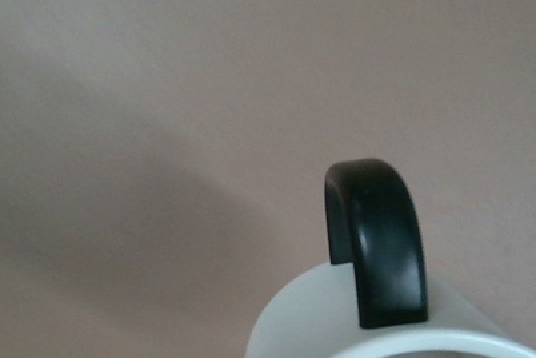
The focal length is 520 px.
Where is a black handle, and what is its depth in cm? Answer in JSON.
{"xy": [378, 243], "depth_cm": 10.9}
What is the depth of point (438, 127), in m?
0.336
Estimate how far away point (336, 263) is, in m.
0.161
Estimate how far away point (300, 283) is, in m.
0.164
